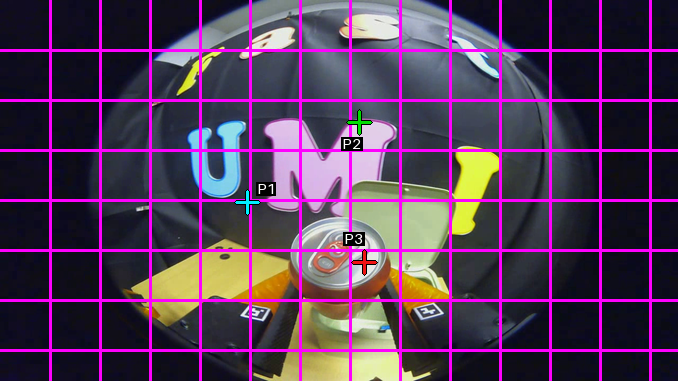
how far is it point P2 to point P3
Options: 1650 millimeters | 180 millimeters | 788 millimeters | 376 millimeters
376 millimeters
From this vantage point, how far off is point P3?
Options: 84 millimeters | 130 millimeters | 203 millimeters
84 millimeters
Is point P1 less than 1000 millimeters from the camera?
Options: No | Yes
Yes
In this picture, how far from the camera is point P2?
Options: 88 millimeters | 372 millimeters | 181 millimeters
372 millimeters
